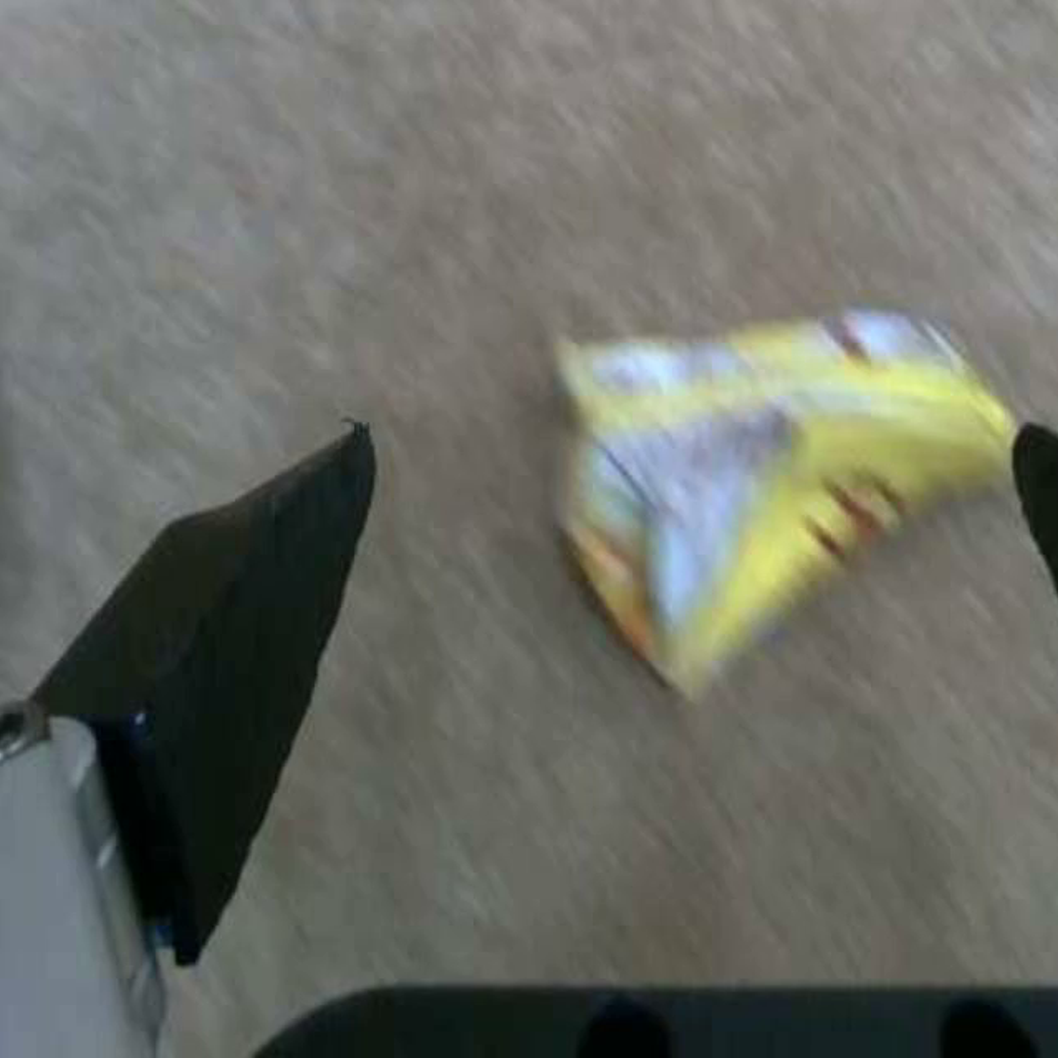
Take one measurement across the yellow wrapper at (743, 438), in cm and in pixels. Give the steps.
Actual size ≈ 9.6 cm
Edges: (575, 556), (915, 320)
Size in the image = √((915 − 575)² + (556 − 320)²) = 414 px
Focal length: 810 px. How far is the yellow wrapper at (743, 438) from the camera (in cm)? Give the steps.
Distance = focal length × actual size ÷ size in the image = 810 × 9.6 ÷ 414 = 18.8 cm
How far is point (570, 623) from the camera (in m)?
0.194
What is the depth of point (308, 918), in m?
0.179
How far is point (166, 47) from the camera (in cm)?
28.6
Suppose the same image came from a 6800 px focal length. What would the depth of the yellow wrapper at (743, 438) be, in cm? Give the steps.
Distance = focal length × actual size ÷ size in the image = 6800 × 9.6 ÷ 414 = 157.7 cm
